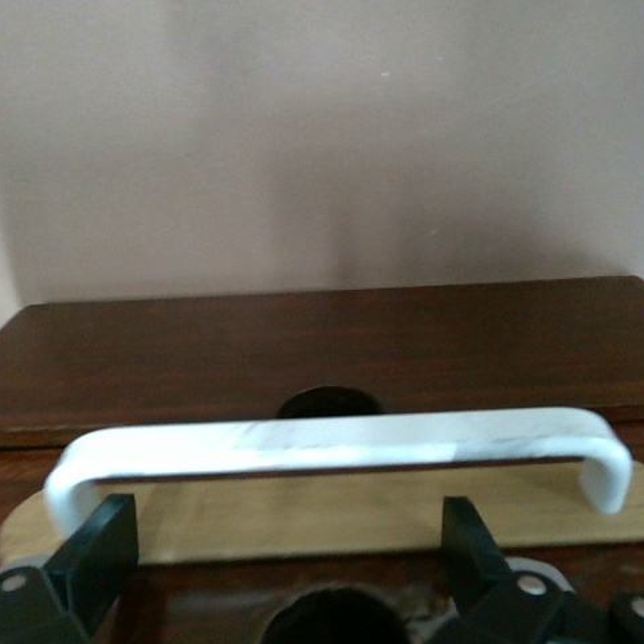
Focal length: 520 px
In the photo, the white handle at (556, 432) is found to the right of the gripper.
